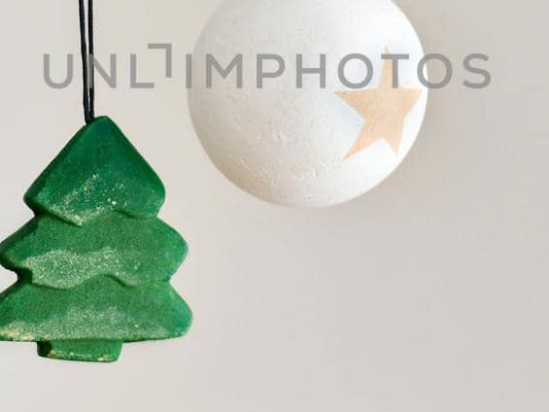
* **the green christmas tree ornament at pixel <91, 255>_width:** 60 mm.
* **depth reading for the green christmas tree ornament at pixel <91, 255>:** 555 mm.
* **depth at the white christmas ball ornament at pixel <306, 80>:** 536 mm.
